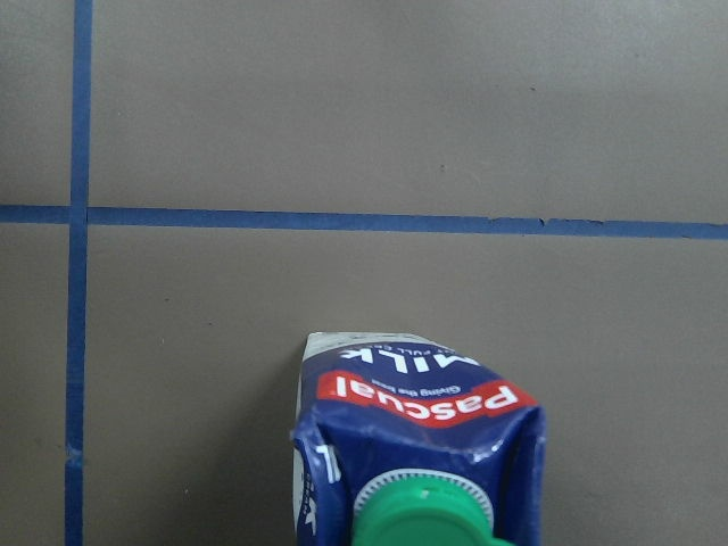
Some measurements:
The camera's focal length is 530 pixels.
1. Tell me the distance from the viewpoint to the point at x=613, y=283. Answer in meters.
0.315 m.
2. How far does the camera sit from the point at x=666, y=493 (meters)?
0.317 m.
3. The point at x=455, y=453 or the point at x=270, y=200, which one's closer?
The point at x=455, y=453.
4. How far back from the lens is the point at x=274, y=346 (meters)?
0.303 m.
